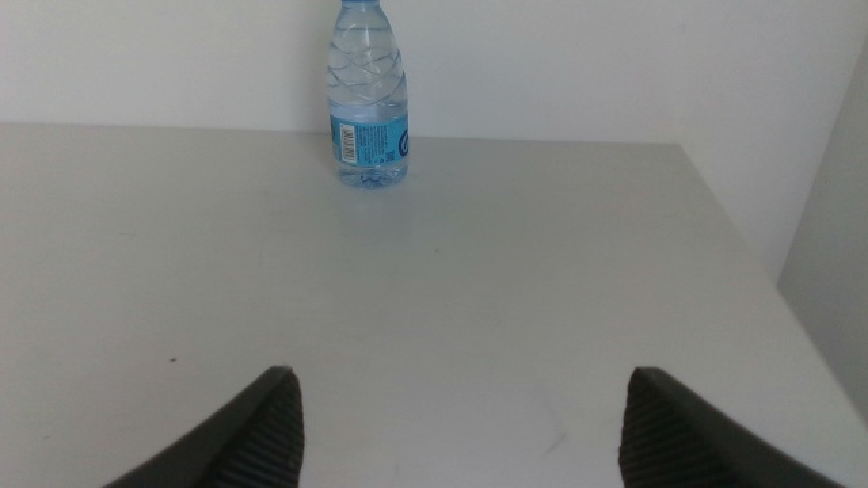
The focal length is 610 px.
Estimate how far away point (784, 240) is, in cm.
67.8
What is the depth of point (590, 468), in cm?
28.6
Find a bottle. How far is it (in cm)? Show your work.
Pixel: (369, 109)
Edges: (327, 95), (407, 92)
Apparent size = √((407 - 327)² + (95 - 92)²) = 80 px
Real size ≈ 6.6 cm
Distance from the camera = focal length · real size / apparent size = 610 · 6.6 / 80 = 50.3 cm
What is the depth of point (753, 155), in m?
0.627
